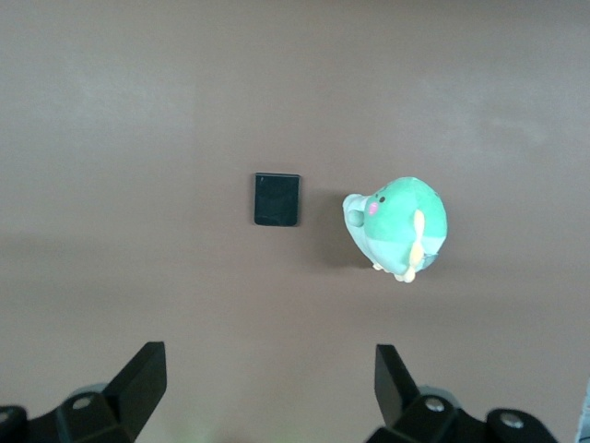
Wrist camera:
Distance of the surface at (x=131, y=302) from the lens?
about 61.2 cm
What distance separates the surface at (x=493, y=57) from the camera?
about 57.1 cm
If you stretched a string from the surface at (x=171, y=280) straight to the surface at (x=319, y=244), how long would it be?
about 25.9 cm
